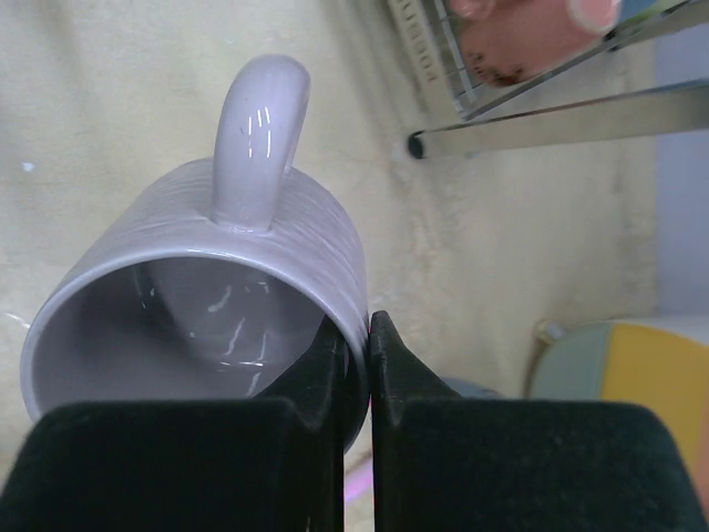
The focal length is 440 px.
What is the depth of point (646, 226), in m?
0.525
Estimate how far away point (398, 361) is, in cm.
9.7
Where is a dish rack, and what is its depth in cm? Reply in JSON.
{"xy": [466, 124], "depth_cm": 30.9}
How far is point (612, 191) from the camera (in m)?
0.490
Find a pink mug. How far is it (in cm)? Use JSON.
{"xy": [515, 39], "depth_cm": 28.5}
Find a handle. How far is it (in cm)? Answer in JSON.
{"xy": [264, 108], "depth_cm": 9.5}
